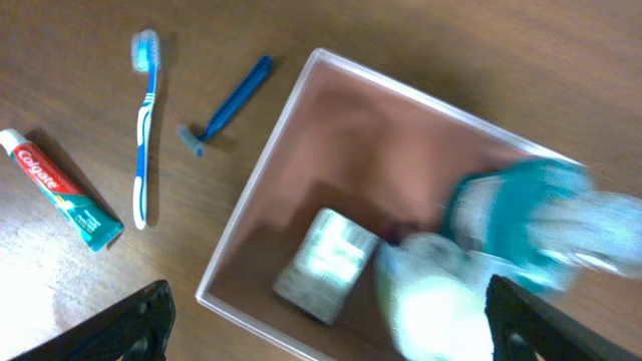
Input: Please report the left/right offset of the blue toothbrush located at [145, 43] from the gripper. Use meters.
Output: left 0.171
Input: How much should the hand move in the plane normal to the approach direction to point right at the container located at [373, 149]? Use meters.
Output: right 0.051, down 0.032
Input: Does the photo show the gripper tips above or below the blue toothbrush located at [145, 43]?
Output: below
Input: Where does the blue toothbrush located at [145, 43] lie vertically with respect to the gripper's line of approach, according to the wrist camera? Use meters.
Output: up 0.061
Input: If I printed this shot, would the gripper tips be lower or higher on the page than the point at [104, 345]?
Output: higher
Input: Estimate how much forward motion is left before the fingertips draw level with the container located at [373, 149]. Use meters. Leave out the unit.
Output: 0.222
